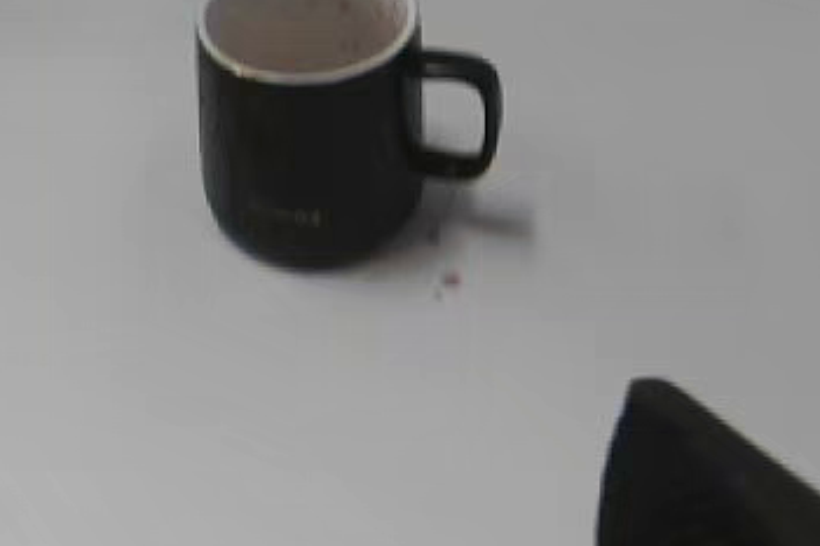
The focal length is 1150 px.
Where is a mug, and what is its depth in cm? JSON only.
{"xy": [303, 101], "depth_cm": 38.9}
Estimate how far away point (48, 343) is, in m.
0.426
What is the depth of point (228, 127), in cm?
41.0
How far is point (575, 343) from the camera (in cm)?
41.9
